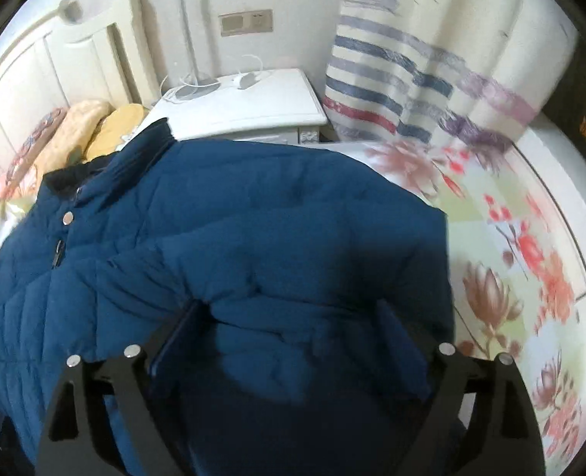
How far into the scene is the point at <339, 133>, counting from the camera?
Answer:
The point at <339, 133> sits about 0.587 m away.
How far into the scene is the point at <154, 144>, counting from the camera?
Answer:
The point at <154, 144> sits about 0.166 m away.
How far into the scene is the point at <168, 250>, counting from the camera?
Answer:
The point at <168, 250> sits about 0.109 m away.
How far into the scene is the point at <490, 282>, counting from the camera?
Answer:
The point at <490, 282> sits about 0.133 m away.
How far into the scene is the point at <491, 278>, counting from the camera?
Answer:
The point at <491, 278> sits about 0.135 m away.
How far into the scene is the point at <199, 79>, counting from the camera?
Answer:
The point at <199, 79> sits about 0.657 m away.
